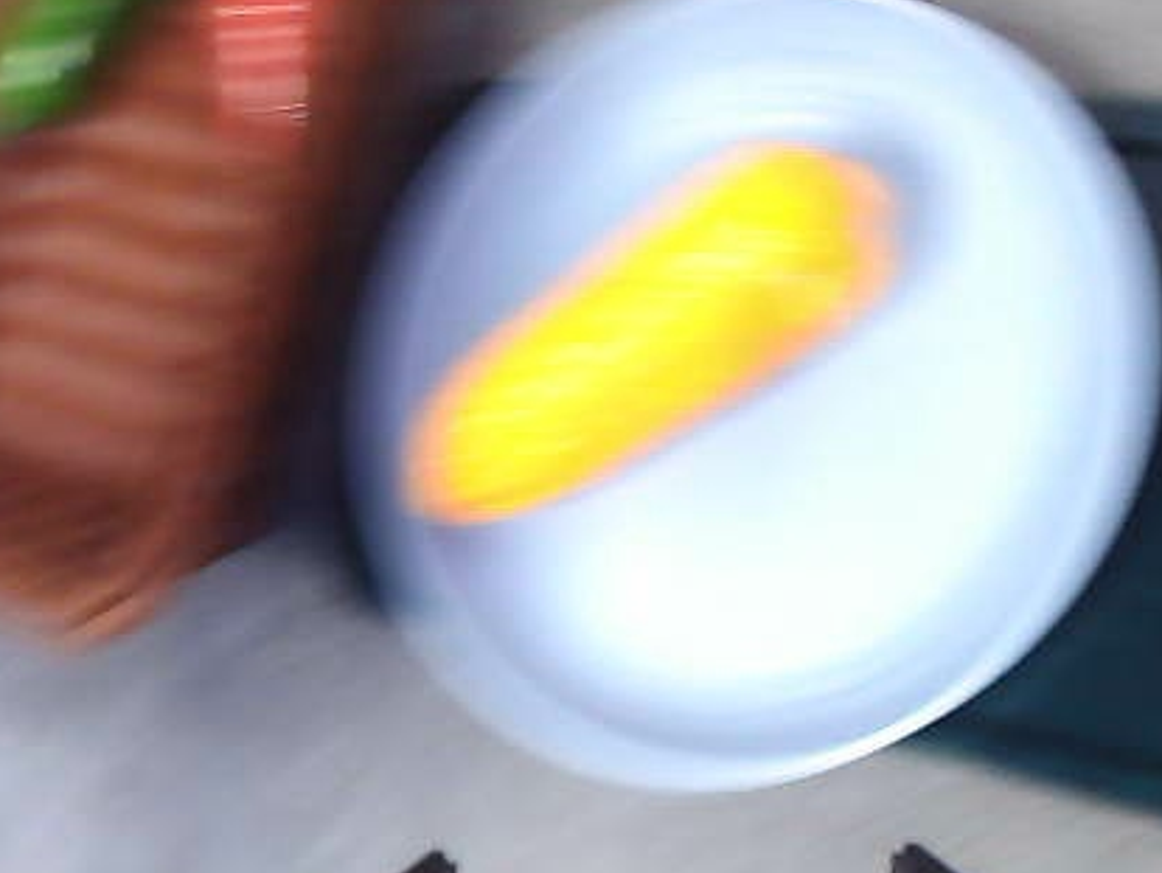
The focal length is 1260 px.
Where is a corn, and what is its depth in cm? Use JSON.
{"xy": [649, 332], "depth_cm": 30.2}
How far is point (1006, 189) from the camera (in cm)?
30.0
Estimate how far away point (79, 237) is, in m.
0.432
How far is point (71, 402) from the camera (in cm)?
42.5
